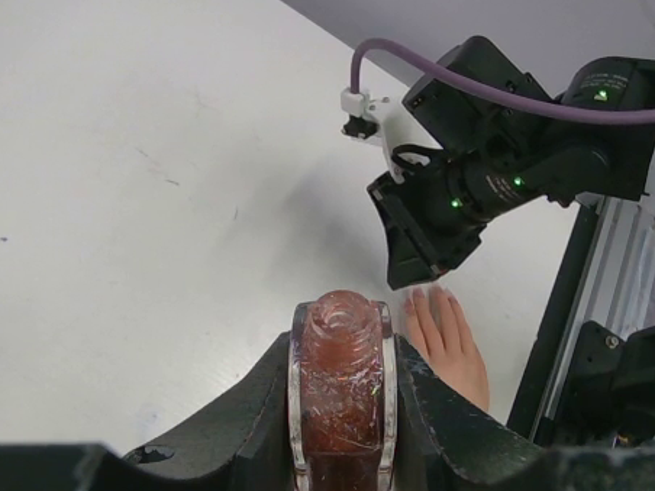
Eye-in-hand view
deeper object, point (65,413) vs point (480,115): Point (65,413).
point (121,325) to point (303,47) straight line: 15.3 in.
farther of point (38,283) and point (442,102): Point (38,283).
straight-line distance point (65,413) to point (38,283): 4.5 in.
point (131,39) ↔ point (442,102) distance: 15.4 in.
